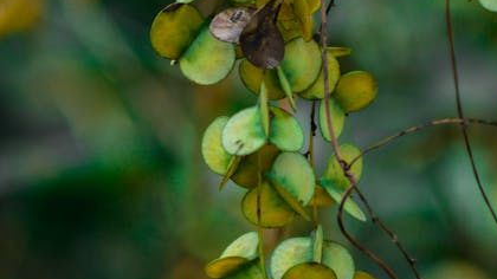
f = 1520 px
Please tell me the depth of the dark brown pod seen at (263,39) as seen from the camera. (Unit: cm) Reply in plain English.
The camera is 42 centimetres from the dark brown pod seen at (263,39).
Taking depth into account, what's the distance between point (290,182) and point (252,24) (cm)? Reply in plain English.
5 centimetres
If I'm looking through this camera, how far away is point (290,182) (cm)? Reply in plain English.
43 centimetres.
Distance of point (252,24) from the lens (cm)? Reply in plain English.
Roughly 41 centimetres.
Less than 80 centimetres between the lens and point (178,20)?
Yes.
Need depth of point (266,47) from the camera. (Unit: cm) Reply in plain English.
Maybe 42 centimetres.
